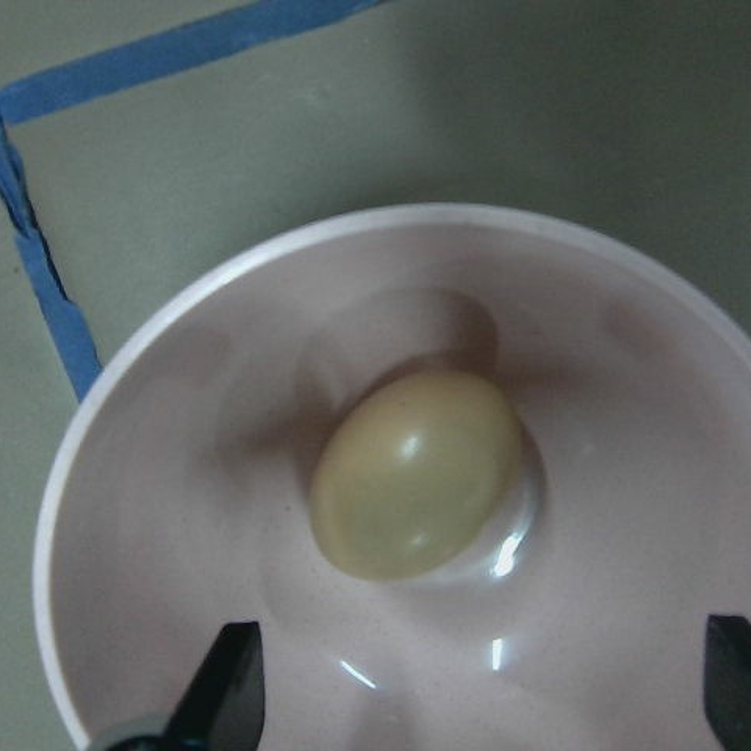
Q1. Does the pink bowl located at [150, 409] appear somewhere other than right of the photo's centre?
A1. Yes.

Q2. Where would you grab the pink bowl located at [150, 409], its right or left side, to pull it out toward the nearest side edge of the image?
A2. Left.

